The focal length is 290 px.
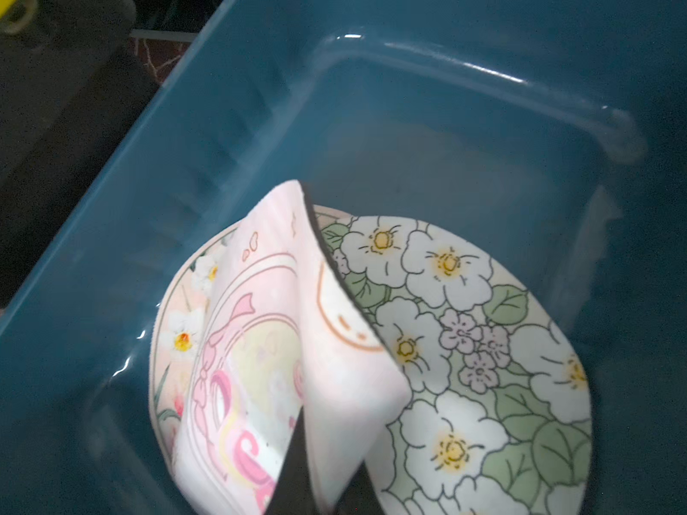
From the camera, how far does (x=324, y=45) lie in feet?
0.696

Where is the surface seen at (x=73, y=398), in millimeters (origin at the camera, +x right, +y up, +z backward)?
(-163, -79, -162)

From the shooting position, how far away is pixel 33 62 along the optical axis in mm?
96

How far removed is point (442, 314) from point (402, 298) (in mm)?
21

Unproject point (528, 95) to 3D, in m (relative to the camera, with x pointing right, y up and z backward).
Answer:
(0.112, 0.092, -0.185)

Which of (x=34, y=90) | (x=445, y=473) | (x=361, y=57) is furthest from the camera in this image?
(x=361, y=57)

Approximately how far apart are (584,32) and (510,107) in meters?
0.042

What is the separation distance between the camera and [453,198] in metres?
0.181

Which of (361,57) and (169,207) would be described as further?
(361,57)

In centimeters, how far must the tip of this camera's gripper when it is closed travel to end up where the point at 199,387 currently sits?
7.3

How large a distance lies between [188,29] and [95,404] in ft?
1.052

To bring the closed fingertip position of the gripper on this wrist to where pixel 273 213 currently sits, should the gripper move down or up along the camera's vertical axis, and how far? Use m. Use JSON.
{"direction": "up", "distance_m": 0.065}

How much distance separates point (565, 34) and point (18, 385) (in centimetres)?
33.1

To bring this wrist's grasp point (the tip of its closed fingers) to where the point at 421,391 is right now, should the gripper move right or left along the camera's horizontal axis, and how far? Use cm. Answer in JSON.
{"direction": "right", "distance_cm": 4.5}

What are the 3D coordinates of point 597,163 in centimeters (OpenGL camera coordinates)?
(14.0, 4.9, -17.2)

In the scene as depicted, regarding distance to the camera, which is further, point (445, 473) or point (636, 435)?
point (445, 473)

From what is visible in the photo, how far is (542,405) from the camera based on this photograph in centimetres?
13.5

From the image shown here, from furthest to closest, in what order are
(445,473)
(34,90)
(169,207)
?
(169,207), (445,473), (34,90)

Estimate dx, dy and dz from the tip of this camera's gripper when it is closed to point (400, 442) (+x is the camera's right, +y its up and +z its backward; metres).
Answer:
(0.034, -0.033, -0.047)

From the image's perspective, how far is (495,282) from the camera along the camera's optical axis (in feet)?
0.523

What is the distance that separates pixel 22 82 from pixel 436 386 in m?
0.210

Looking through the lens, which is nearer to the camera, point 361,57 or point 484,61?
point 484,61

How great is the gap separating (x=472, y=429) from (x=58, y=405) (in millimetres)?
224

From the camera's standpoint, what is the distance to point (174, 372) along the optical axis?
176mm

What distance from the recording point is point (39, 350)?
140mm

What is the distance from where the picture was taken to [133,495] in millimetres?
155

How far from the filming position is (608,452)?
0.111 metres
